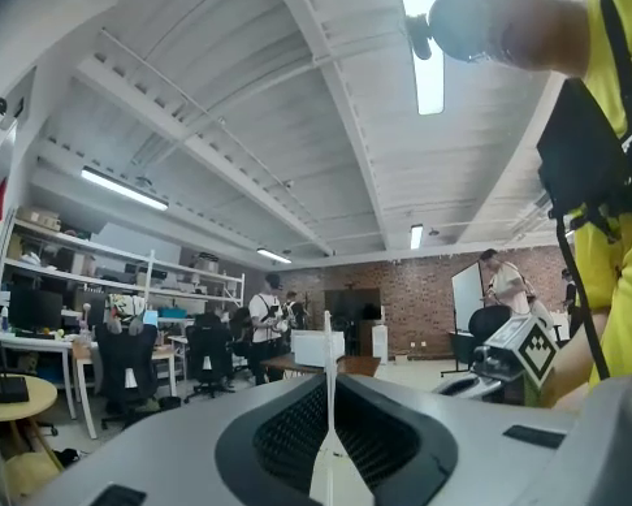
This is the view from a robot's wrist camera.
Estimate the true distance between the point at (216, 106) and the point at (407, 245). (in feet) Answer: 15
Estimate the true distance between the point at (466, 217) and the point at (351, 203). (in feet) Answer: 8
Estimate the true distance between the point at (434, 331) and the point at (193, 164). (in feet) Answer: 18
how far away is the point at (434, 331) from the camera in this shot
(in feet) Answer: 12
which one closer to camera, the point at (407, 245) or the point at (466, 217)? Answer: point at (466, 217)
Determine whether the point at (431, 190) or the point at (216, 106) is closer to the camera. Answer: point at (216, 106)
